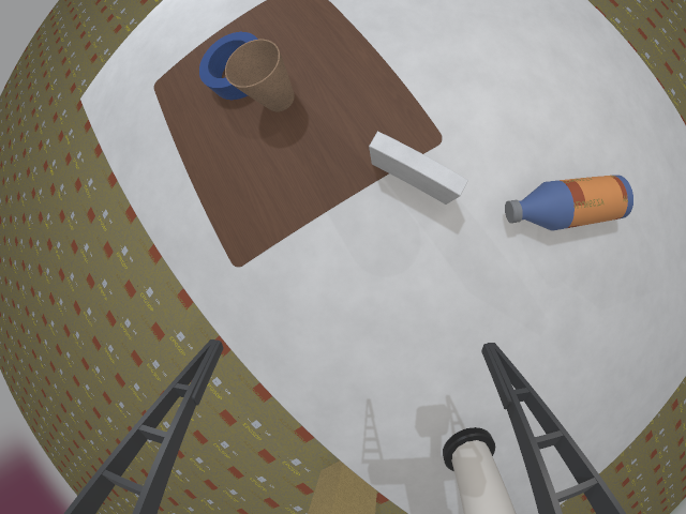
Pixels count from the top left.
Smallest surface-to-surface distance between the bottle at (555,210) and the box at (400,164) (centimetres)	7.1
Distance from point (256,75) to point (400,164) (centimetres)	25.4
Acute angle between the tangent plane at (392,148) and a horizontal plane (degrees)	0
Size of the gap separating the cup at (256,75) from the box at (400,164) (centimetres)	14.5
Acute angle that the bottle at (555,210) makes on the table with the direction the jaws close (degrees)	10
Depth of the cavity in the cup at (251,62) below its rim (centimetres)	11.1
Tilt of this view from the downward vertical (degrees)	8
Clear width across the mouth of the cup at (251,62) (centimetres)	7.2
